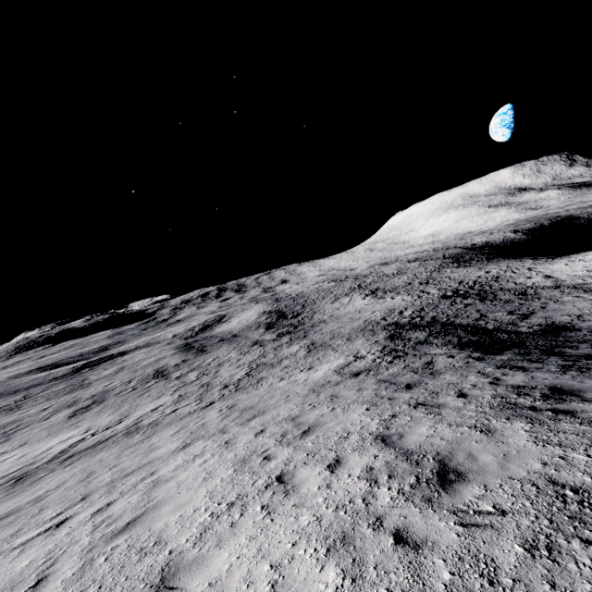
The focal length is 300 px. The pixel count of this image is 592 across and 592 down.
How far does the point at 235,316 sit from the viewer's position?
71.1 metres

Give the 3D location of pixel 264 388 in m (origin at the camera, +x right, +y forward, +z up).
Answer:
(-1.83, 17.00, -5.34)

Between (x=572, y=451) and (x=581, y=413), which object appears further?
(x=581, y=413)

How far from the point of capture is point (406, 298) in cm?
4338

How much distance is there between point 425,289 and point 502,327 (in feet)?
86.3

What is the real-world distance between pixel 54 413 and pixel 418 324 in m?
35.5

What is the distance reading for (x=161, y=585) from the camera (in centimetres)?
375

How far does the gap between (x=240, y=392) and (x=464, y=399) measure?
13.4m

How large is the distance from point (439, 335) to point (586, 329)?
7.71 meters

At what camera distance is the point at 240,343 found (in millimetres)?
40500

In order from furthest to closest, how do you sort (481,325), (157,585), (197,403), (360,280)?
(360,280), (481,325), (197,403), (157,585)

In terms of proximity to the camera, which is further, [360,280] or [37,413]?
[360,280]

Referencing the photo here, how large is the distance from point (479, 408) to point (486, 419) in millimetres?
748

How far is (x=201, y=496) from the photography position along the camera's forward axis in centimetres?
589

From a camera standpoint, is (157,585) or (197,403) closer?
(157,585)

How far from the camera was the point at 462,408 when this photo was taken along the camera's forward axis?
6.61m

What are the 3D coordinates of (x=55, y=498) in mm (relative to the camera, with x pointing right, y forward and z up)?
(-7466, 9172, -6263)

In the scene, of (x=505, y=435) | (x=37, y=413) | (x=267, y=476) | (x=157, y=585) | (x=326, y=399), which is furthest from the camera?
(x=37, y=413)

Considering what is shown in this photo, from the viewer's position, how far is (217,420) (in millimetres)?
12609

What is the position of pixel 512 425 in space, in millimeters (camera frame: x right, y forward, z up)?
(3767, 5141, -2257)

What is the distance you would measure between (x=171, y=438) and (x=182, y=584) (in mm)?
9253

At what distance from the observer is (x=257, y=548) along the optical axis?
3.81 meters

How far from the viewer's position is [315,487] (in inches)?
190
